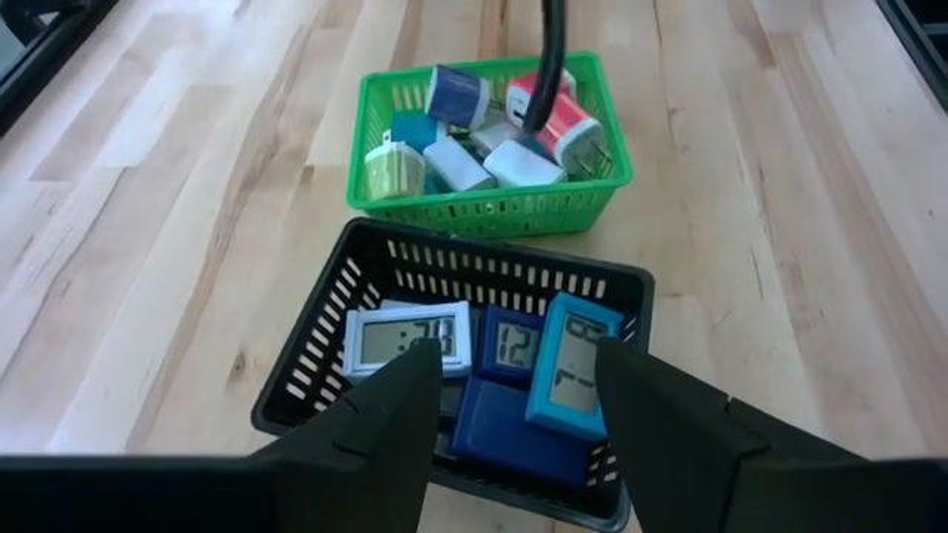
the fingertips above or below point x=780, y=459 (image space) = Above
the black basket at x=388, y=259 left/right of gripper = Left
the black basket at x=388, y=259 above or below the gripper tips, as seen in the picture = Above
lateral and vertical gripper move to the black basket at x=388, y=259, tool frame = 5.9 cm left and 2.8 cm down
